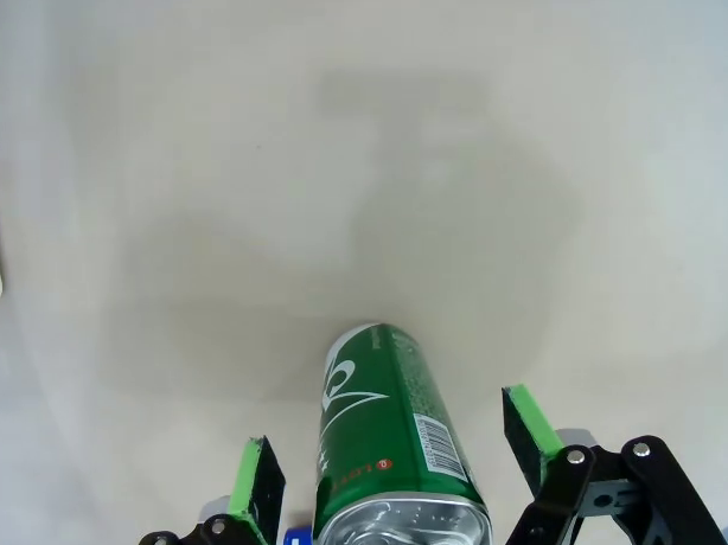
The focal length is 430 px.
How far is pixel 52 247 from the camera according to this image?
21.0 cm

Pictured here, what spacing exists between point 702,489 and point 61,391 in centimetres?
55.3

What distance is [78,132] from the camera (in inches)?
7.52

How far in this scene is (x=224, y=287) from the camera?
0.22 m

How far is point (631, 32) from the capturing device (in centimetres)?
17.7

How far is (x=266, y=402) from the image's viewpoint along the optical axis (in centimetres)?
23.9

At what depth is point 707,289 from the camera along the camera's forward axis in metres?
0.22

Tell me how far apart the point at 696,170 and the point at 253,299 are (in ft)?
0.89

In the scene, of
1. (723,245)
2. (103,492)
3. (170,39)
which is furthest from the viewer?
(103,492)

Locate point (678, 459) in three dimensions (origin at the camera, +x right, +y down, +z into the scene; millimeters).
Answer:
(262, 151, 263)

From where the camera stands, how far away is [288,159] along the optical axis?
0.20 metres

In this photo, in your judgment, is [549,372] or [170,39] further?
[549,372]

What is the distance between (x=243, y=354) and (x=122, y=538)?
0.802ft

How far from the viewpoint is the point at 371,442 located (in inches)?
4.49

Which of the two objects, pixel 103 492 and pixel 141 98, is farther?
pixel 103 492

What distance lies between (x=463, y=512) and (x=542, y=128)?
0.591 ft

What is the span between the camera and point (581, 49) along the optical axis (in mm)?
182

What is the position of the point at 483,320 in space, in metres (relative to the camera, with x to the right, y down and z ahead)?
(0.064, 0.026, 0.224)

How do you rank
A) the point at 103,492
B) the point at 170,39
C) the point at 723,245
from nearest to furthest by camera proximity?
the point at 170,39, the point at 723,245, the point at 103,492

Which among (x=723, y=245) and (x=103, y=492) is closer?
(x=723, y=245)

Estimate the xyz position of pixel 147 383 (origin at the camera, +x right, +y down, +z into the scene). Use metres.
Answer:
(-0.134, 0.067, 0.236)

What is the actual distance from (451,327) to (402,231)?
59mm

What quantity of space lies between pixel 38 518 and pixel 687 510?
494mm
